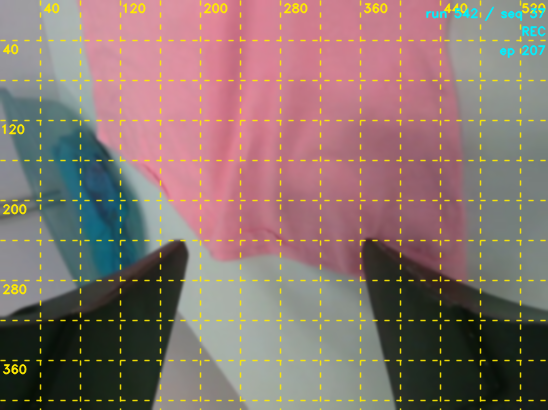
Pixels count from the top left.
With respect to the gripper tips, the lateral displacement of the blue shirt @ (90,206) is 250 millimeters to the left.
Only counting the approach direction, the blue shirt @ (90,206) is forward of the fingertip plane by 207 millimeters.
